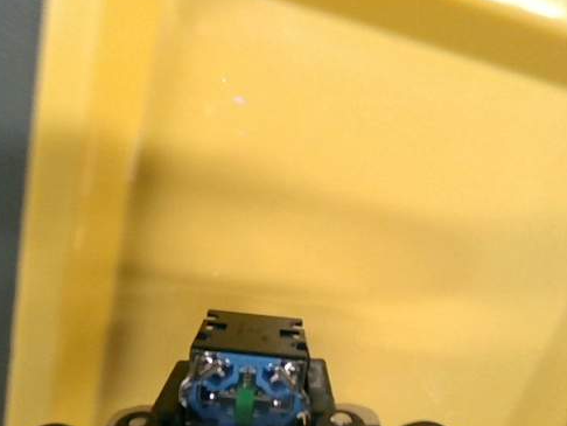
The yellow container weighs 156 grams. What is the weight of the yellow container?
The yellow container weighs 156 grams.
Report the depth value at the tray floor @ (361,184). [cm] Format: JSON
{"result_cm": 17.4}
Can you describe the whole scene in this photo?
The camera looks into a yellow container with raised sides, and its floor looks mostly bare. At the bottom edge is a black and blue mechanism with shiny metal parts and a small green piece. A strip of dark grey surface shows along the left side.
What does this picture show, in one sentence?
It shows the inside of a yellow tray-like container, with a black and blue device poking in from the bottom edge.
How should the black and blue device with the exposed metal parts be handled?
Gently, avoiding the exposed metal parts.
